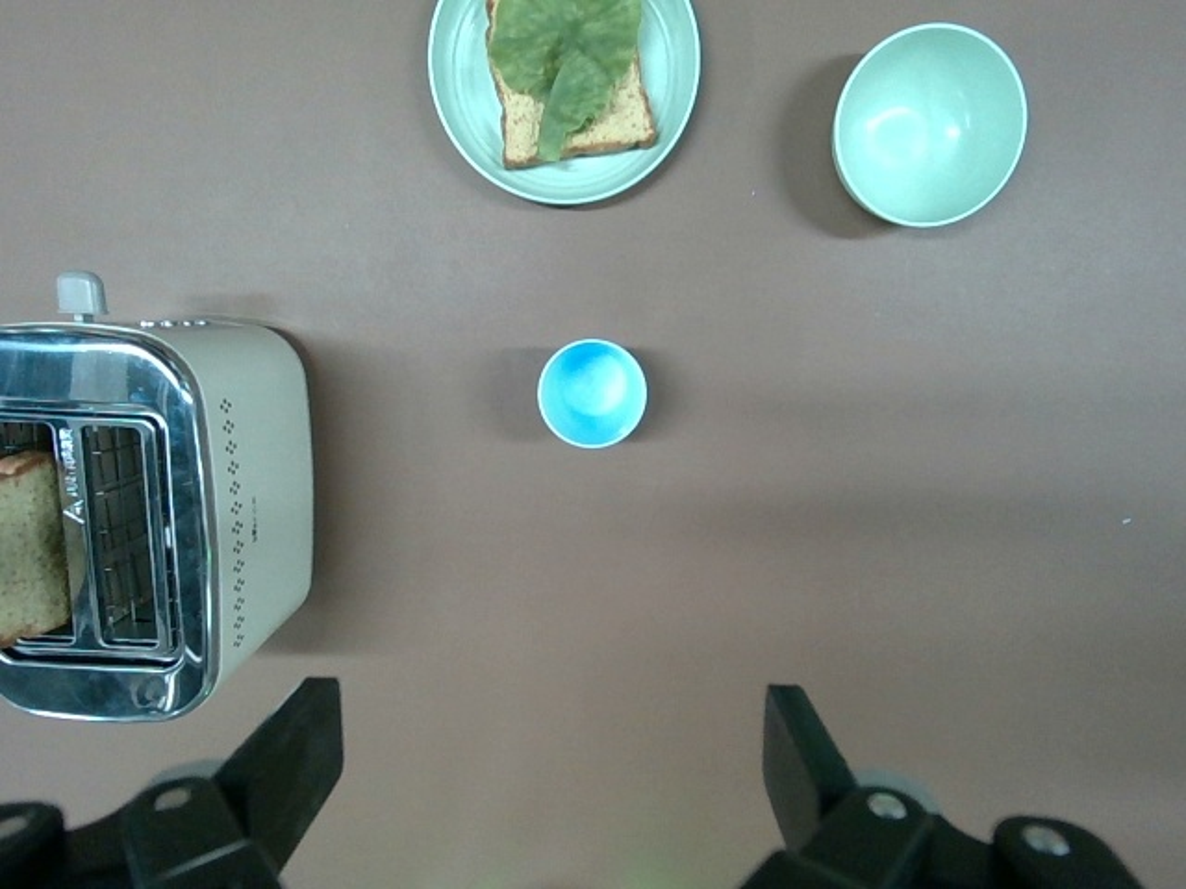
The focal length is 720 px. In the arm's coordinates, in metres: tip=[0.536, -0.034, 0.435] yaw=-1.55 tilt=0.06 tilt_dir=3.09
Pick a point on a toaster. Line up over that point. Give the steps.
Toaster: pixel (171, 425)
Spot straight below the gripper: (589, 447)
Offset right in the picture: about -0.237 m
Offset up in the picture: about 0.045 m
Picture right, in the arm's axes = (cos(yaw), sin(yaw)) = (cos(-1.55), sin(-1.55)) = (0.021, -1.000)
Picture up, in the arm's axes = (-sin(yaw), cos(yaw)) = (1.000, 0.021)
Move = offset right * picture right + offset up * picture up = -0.237 * (0.021, -1.000) + 0.045 * (1.000, 0.021) = (0.040, 0.238) m
Goal = tip + move = (0.536, -0.034) + (0.040, 0.238) = (0.576, 0.204) m
Distance to move = sqrt(0.040^2 + 0.238^2) = 0.241 m
Lined up before moving (within 0.02 m)? 0.241 >= 0.02, so no
